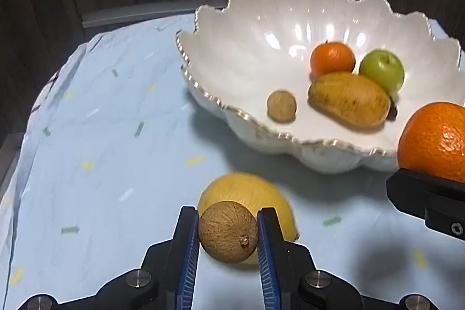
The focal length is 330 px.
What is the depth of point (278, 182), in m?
0.25
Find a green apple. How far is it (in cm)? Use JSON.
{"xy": [381, 65], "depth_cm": 28.2}
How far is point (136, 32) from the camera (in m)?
0.44
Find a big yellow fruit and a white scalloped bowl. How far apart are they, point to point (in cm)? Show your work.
Big yellow fruit: pixel (253, 191), depth ≈ 18.6 cm
White scalloped bowl: pixel (244, 51), depth ≈ 35.8 cm
Gap across the image ≈ 12.6 cm
Depth gap = 35.8 - 18.6 = 17.2 cm
Total distance = sqrt(gap across the image^2 + depth gap^2) = sqrt(12.6^2 + 17.2^2) = 21.3 cm
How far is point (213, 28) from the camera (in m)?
0.34
